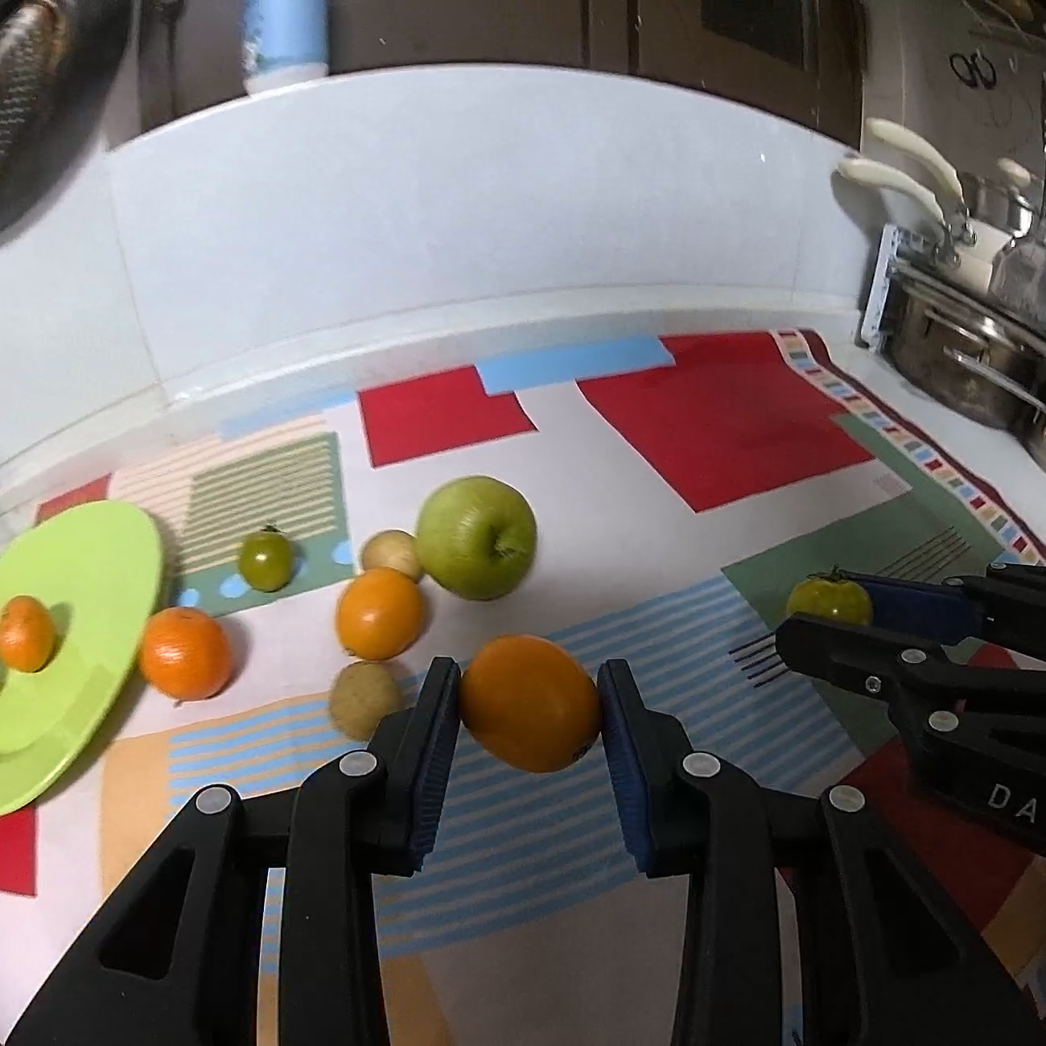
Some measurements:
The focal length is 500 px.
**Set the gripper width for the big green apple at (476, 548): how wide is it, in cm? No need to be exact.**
5 cm, roughly.

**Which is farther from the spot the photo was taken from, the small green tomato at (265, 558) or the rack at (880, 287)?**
The rack is more distant.

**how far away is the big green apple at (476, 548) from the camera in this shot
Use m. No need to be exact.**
That's 0.18 m.

